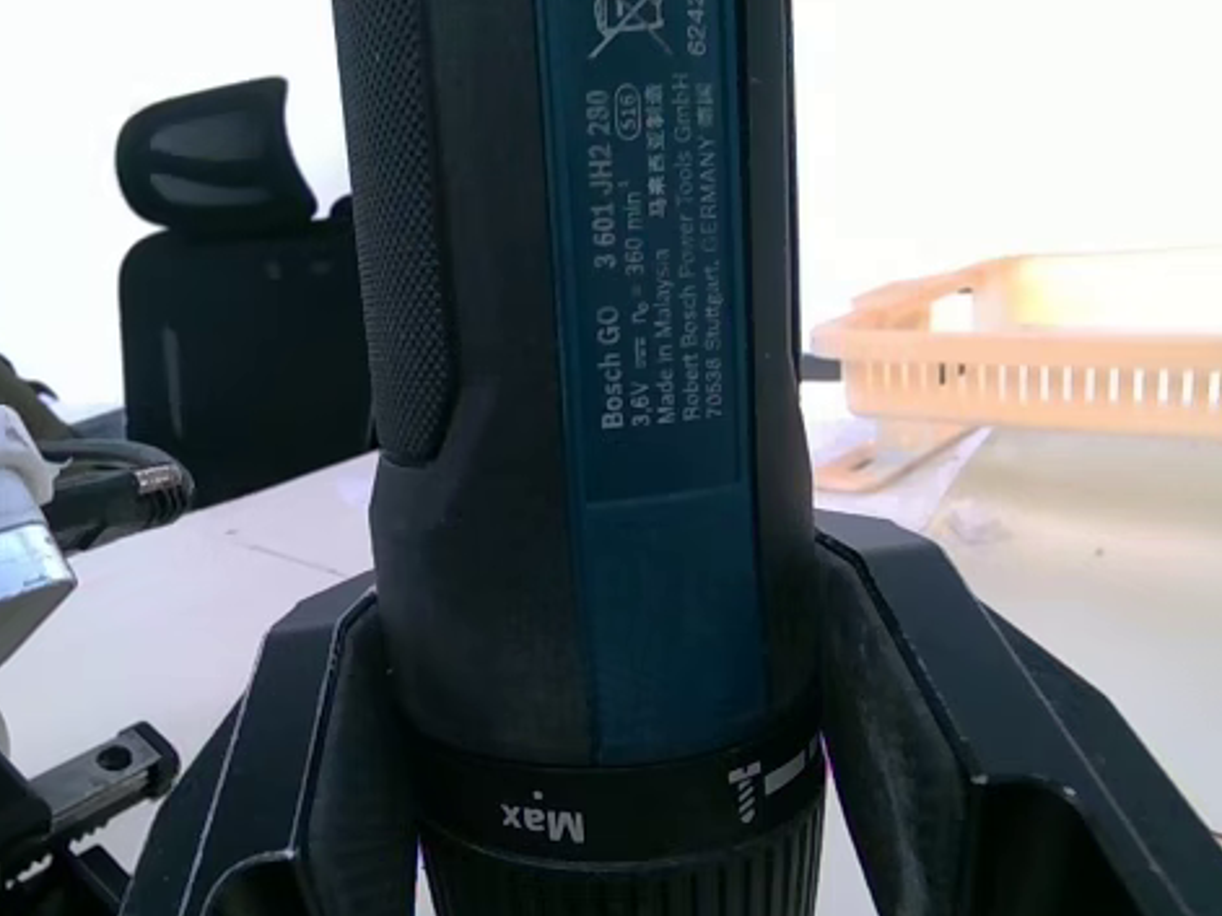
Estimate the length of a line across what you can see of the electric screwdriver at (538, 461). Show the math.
Real size ≈ 3.2 cm
Edge pixels: (379, 469), (804, 449)
Size in pixels = √((804 − 379)² + (469 − 449)²) = 425 px
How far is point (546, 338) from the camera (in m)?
0.067
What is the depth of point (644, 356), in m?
0.068
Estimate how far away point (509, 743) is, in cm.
7.6
